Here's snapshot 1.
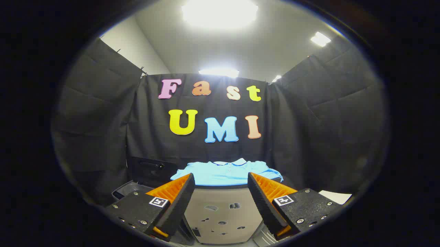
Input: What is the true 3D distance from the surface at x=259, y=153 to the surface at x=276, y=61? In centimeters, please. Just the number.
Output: 283
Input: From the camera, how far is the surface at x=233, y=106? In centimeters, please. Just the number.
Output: 133
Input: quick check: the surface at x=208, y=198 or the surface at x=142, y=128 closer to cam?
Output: surface at x=208, y=198
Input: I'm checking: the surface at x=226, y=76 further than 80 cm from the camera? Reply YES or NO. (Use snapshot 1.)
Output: YES.
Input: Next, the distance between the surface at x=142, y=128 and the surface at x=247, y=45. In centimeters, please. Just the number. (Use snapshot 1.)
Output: 277
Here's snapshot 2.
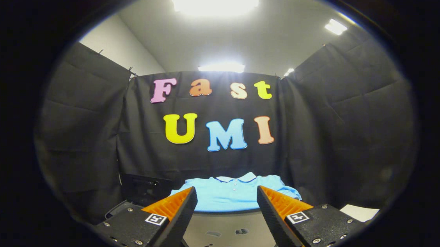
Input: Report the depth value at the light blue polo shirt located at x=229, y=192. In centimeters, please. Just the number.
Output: 35
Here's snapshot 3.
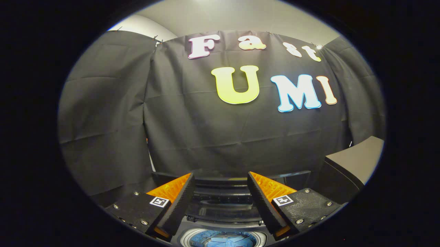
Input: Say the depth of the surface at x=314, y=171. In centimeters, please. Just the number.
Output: 63
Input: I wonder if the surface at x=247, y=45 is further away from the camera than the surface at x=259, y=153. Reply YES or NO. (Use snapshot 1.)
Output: YES.
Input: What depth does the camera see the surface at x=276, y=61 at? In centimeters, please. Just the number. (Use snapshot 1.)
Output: 226
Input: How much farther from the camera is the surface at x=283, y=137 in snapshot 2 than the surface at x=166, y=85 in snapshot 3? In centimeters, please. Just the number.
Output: 49
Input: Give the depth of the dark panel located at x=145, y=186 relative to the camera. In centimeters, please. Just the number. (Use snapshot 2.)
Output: 51
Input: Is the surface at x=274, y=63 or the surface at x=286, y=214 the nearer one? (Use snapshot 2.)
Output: surface at x=286, y=214
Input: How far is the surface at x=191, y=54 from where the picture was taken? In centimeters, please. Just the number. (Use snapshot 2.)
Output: 256
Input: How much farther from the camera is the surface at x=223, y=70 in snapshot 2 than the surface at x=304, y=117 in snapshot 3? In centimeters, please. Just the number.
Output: 84
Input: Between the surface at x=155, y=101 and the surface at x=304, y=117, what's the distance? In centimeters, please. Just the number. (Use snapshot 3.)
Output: 102
